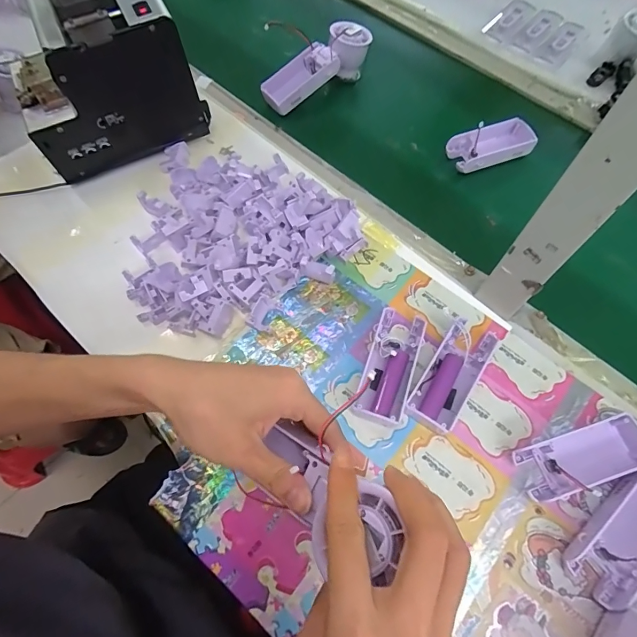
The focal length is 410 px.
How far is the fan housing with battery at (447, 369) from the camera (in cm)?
38.2
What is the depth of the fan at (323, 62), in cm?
56.5
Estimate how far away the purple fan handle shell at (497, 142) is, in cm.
52.5
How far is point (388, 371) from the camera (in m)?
0.367
